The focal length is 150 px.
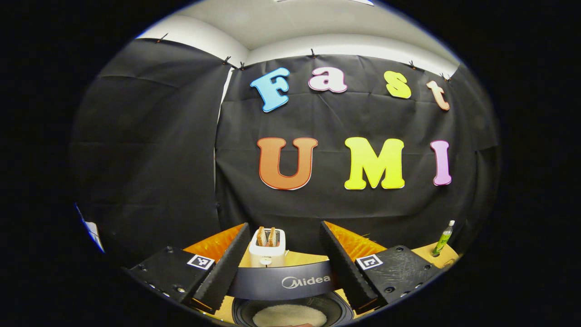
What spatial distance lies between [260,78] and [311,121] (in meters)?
0.496

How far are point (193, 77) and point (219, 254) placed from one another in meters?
1.006

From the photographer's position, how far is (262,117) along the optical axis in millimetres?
798

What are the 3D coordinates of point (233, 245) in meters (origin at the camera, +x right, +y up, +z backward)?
(-0.043, -0.070, -0.090)

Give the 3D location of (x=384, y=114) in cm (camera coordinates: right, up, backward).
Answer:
(52.8, 32.6, -63.4)

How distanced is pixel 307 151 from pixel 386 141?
0.445m

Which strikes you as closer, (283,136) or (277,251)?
(277,251)

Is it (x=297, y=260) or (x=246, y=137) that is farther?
(x=246, y=137)

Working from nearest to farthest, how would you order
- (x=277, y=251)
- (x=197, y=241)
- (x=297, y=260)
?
(x=277, y=251) < (x=297, y=260) < (x=197, y=241)

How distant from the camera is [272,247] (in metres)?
0.419

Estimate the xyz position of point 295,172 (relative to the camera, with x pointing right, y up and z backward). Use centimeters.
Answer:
(2.9, -3.9, -73.6)

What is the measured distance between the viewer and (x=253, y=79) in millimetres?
800

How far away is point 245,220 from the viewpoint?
2.501 feet

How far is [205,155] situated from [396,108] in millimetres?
1145

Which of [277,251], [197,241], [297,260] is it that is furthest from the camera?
[197,241]

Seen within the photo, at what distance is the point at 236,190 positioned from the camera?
0.750m

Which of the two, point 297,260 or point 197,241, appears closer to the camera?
point 297,260

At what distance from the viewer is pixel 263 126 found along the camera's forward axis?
2.594ft

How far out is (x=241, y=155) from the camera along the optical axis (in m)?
0.773

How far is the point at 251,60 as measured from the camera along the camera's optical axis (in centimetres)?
83.4

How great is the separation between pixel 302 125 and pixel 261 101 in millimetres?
315

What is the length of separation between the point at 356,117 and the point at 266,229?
0.768 metres

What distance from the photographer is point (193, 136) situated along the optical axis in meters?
0.657
